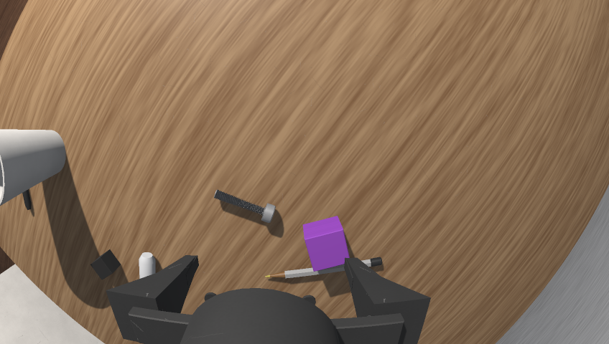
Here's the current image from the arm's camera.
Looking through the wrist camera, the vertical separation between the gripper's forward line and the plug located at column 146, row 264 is 3.3 inches down.
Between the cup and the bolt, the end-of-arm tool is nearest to the bolt.
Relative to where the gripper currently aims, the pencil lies 1.3 inches to the right and 3.7 inches down.
